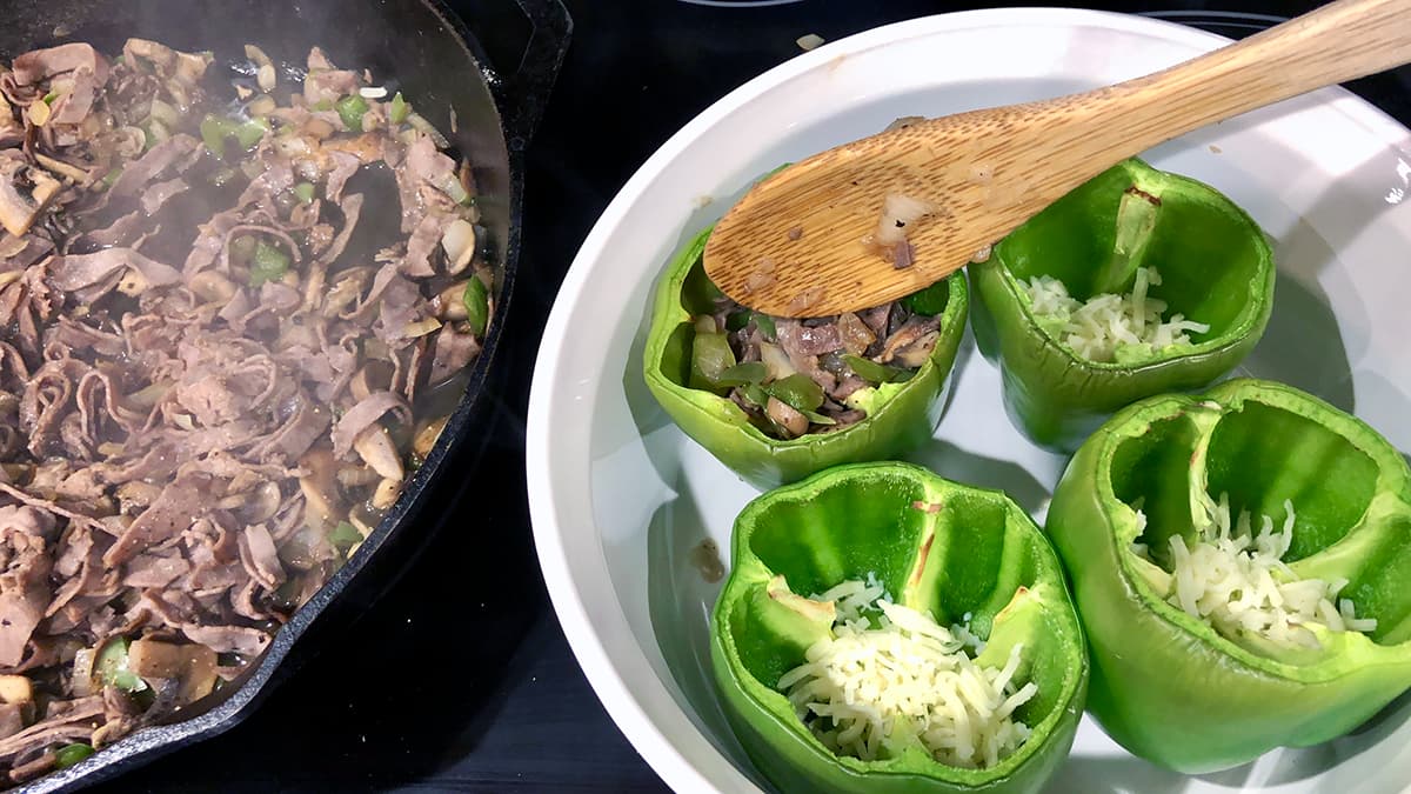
What depth would a depth sensor at the camera report for the green bell pepper at pixel 923,575? Measure in centimetres. -> From the viewpoint of this photo, the green bell pepper at pixel 923,575 is 35.0cm away.
whats closer to the camera pixel 199,636 or pixel 266,158 -> The nearer to the camera, of pixel 199,636 and pixel 266,158, is pixel 199,636.
Can you tell how far pixel 830,422 is from the camera? Measure in centimetres. -> Along the camera's viewing axis, pixel 830,422 is 36.5cm out.
How far are pixel 199,636 and the green bell pepper at pixel 923,575 from each other? Measure in centimetres. -> Taking depth into account, pixel 199,636 and the green bell pepper at pixel 923,575 are 18.1cm apart.
